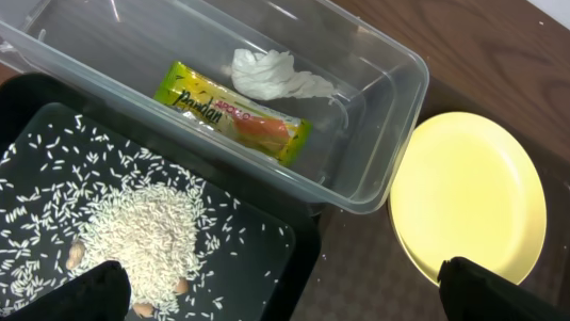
pixel (x=444, y=68) distance from viewpoint - 39.6 cm
camera depth of pixel (x=503, y=26) - 43.0 cm
measured depth of pixel (x=213, y=89) - 30.1 cm
pixel (x=192, y=234) range from camera - 29.5 cm
line length pixel (x=444, y=68) to pixel (x=192, y=234) - 32.8 cm
camera-to-pixel (x=226, y=158) distance - 27.7 cm
